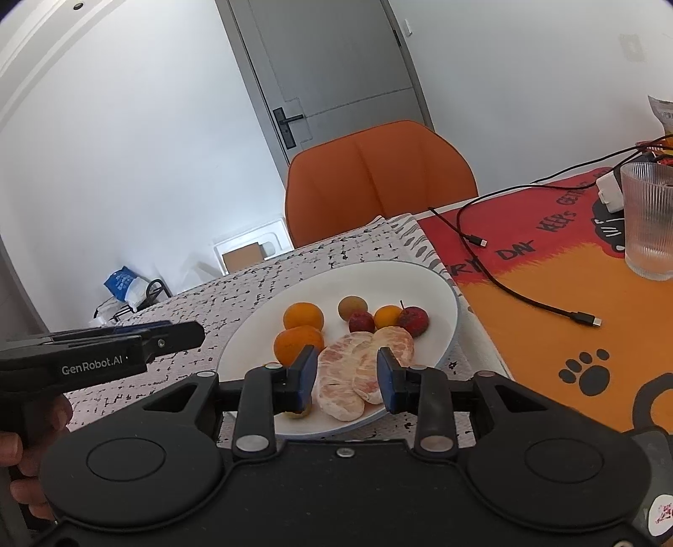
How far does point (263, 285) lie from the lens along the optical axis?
452mm

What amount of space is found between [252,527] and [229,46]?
1.90 m

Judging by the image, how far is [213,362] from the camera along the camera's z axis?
12.68 inches

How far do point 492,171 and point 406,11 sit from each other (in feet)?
3.02

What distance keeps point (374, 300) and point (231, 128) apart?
1593 millimetres

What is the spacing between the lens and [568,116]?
55.4cm

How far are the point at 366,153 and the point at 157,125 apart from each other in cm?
143.2

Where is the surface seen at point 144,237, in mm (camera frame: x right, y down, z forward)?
(-1294, -263, 1710)

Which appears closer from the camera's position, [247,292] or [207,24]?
[247,292]

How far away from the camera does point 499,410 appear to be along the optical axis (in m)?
0.07

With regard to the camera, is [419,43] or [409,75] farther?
[409,75]

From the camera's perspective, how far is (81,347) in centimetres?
9.8

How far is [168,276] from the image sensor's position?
1.84m

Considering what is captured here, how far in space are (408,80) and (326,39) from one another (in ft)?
1.63

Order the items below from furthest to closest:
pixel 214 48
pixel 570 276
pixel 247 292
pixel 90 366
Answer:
1. pixel 214 48
2. pixel 247 292
3. pixel 570 276
4. pixel 90 366

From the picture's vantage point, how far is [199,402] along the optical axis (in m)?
0.07

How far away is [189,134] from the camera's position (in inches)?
58.23

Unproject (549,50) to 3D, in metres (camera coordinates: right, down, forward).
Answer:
(0.495, -0.550, 0.483)

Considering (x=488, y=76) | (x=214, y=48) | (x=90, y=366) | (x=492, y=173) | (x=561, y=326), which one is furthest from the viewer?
(x=214, y=48)

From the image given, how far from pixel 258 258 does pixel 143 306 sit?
84.6cm

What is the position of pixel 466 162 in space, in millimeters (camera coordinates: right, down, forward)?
(299, -286, 702)

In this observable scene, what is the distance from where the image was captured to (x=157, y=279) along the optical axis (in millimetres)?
1786

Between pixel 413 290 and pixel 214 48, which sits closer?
pixel 413 290
